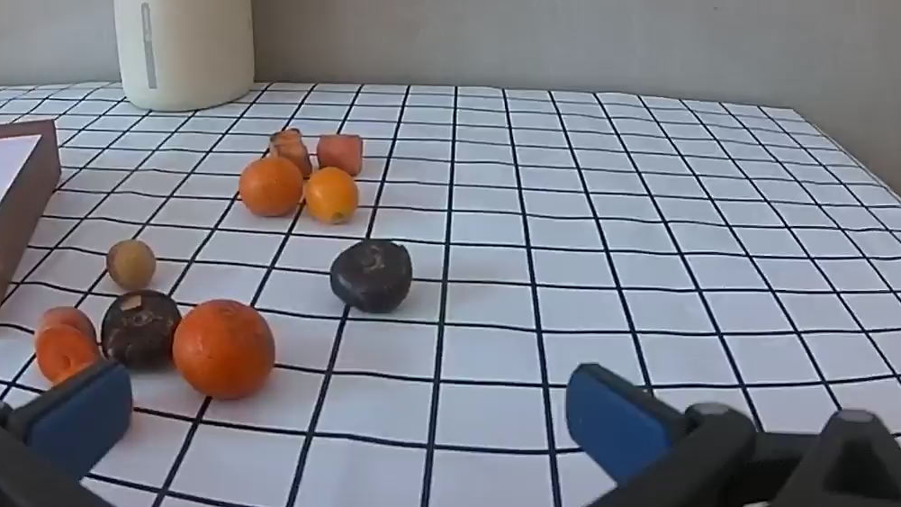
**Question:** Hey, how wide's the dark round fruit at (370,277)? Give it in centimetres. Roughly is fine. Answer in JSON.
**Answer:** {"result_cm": 4}

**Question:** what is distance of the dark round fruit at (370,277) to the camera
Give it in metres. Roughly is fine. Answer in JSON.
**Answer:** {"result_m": 0.33}

